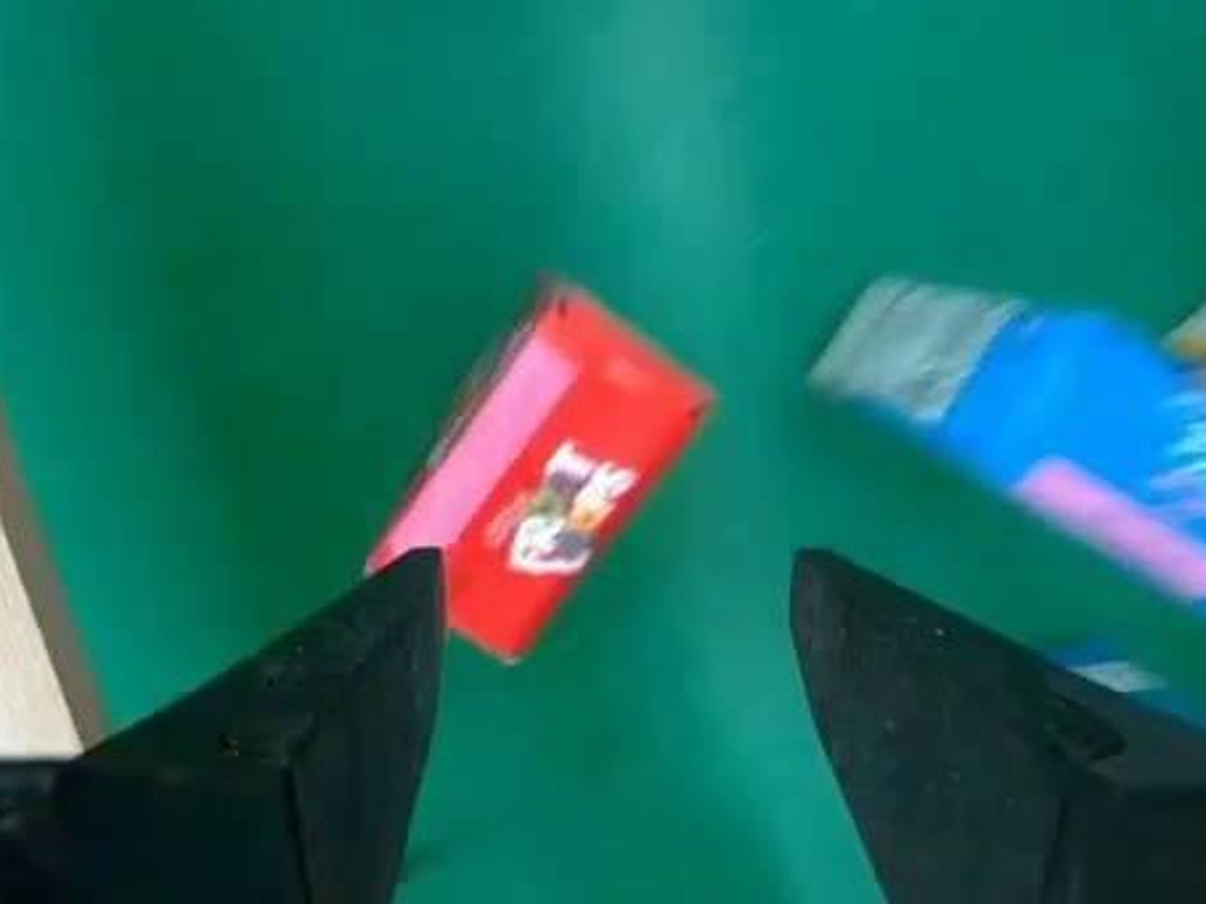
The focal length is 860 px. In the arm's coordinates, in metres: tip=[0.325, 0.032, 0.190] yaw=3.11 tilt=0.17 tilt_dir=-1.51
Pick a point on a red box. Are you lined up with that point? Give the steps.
Red box: pixel (579, 412)
Where the gripper would land: (599, 468)
Offset right in the image ≈ -0.004 m
Offset up in the image ≈ 0.012 m
Image right, in the arm's axes = (cos(yaw), sin(yaw)) = (cos(3.11), sin(3.11)) = (-1.000, 0.032)
Image up, in the arm's axes = (-sin(yaw), cos(yaw)) = (-0.032, -1.000)
Move = offset right · image right + offset up · image up = -0.004 · (-1.000, 0.032) + 0.012 · (-0.032, -1.000) = (0.004, -0.012) m
Goal = tip + move = (0.325, 0.032) + (0.004, -0.012) = (0.329, 0.020) m
Length of the move = √(0.004² + (-0.012)²) = 0.013 m
Lined up (within 0.02 m)? 0.013 < 0.02, so yes
